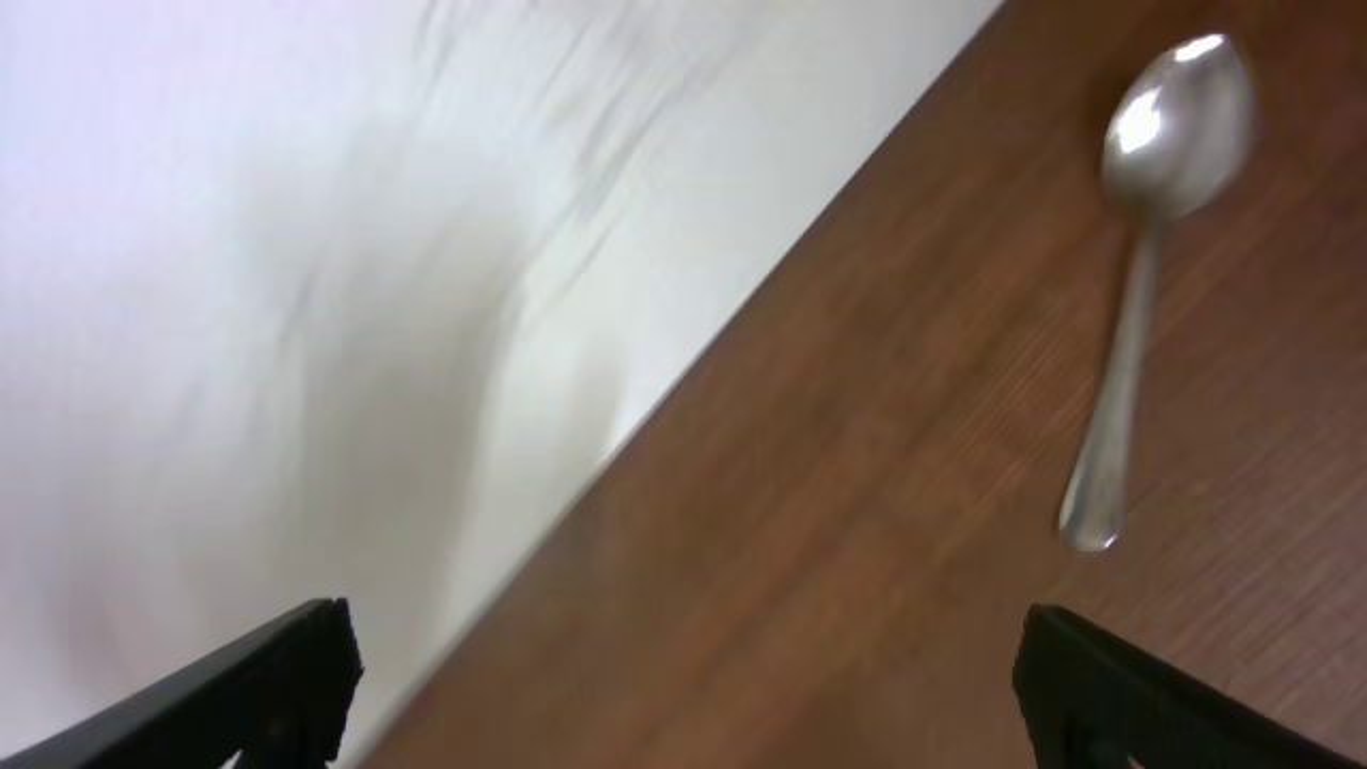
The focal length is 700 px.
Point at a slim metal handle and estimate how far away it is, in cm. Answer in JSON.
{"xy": [1094, 500], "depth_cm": 26.5}
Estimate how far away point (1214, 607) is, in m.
0.242
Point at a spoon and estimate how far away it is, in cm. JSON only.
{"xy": [1180, 135], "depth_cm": 26.9}
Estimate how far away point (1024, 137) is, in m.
0.304
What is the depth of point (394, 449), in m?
0.422
